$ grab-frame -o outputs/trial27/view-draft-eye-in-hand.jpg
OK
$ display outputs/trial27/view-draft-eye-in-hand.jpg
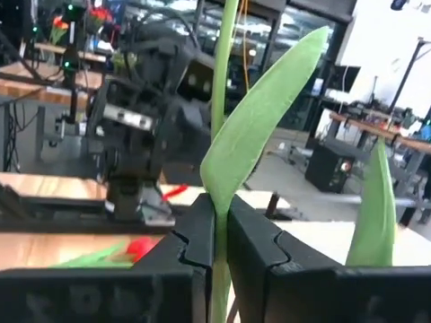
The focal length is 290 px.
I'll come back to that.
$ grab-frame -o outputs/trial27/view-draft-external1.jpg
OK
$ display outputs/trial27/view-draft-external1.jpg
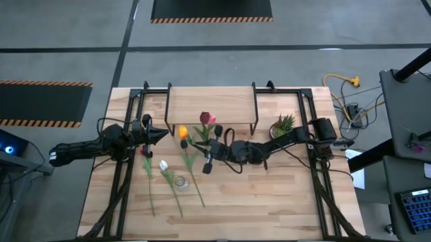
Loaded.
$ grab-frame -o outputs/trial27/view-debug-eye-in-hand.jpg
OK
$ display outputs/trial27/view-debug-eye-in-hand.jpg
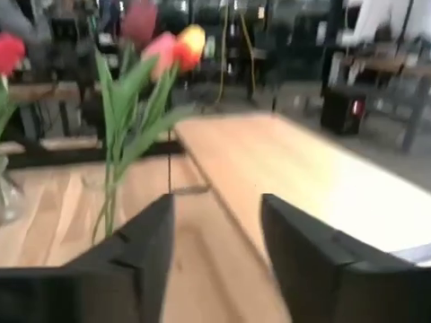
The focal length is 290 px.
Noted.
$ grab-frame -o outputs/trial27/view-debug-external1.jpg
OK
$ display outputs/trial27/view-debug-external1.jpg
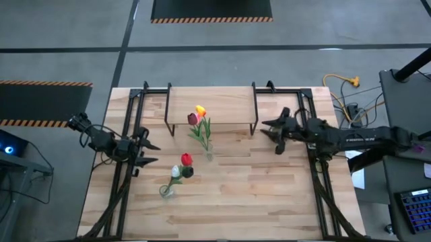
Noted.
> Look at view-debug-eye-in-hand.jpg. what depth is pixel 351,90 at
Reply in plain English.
Around 3.33 m.
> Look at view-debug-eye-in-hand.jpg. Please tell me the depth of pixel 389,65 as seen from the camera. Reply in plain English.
About 2.96 m.
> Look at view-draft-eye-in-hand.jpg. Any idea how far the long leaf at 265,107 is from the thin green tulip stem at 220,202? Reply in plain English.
Estimated: 0.03 m.
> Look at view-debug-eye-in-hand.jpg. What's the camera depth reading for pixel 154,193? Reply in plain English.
About 0.56 m from the camera.
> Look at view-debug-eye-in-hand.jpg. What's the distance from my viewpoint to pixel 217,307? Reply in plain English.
Depth: 0.34 m.
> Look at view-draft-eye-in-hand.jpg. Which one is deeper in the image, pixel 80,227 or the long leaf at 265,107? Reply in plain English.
Pixel 80,227 is the more distant one.
